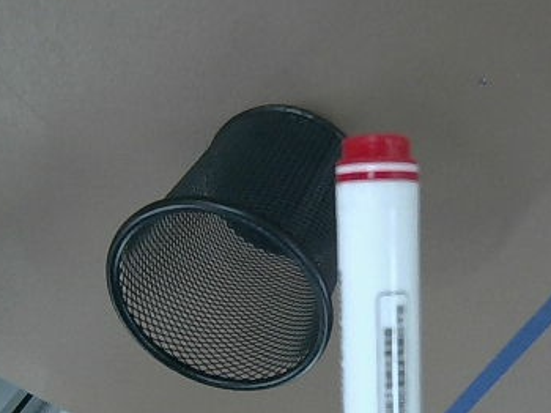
Locate a tilted cup with one point. If something is missing from the image, reply can't see it. Answer: x=229, y=271
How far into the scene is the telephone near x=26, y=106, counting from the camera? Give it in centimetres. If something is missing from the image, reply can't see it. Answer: can't see it
Could you estimate how far point x=73, y=65 is from the camera? Give it in centimetres. Answer: 36.8 centimetres.
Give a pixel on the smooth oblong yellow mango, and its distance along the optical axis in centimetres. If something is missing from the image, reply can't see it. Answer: can't see it
How far is the red pen from me, looking through this camera? Give it in centimetres. If something is missing from the image, reply can't see it. Answer: 11.8 centimetres.
Could you figure out which of point x=506, y=330 and point x=164, y=404 is farther away? Answer: Point x=164, y=404.
